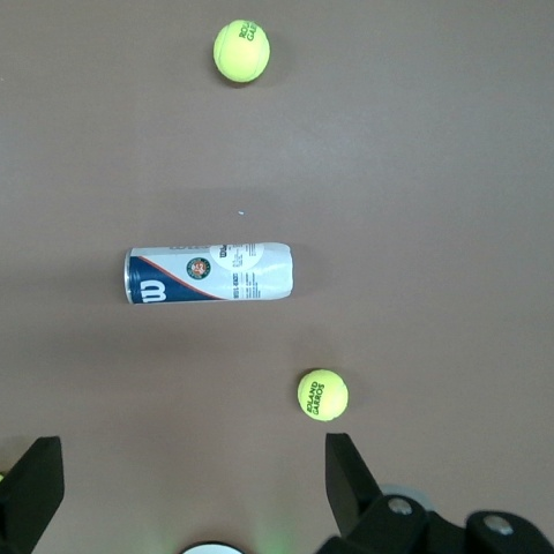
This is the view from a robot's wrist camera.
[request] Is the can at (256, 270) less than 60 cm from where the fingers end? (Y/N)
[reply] Y.
